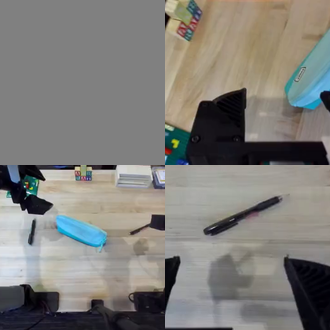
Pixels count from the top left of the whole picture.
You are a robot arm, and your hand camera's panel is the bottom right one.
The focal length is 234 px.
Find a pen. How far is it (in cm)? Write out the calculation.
Location: (242, 215)
Endpoints: (205, 234), (282, 197)
Size in the image = sqrt((282 - 205)^2 + (234 - 197)^2) = 85 px
Real size ≈ 13.4 cm
Depth = focal length * real size / size in the image = 234 * 13.4 / 85 = 36.9 cm
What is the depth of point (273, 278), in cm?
36.3
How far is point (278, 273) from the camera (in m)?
0.36
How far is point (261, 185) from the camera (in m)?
0.38
